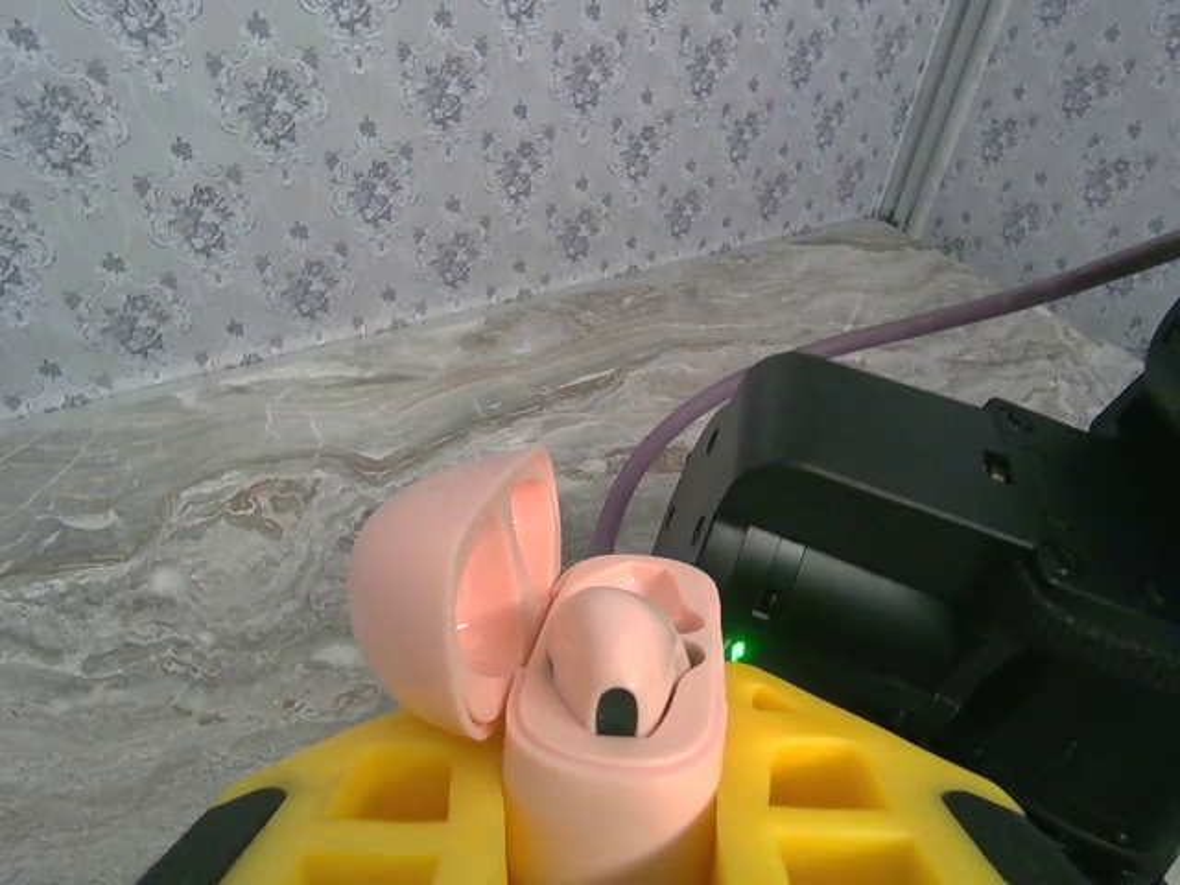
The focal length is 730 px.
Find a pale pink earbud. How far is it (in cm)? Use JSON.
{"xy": [616, 649], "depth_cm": 6.4}
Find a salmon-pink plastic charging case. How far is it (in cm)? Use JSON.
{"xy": [530, 631], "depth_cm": 7.8}
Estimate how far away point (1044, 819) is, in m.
0.139
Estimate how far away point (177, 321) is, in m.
0.502
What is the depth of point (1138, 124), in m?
0.635
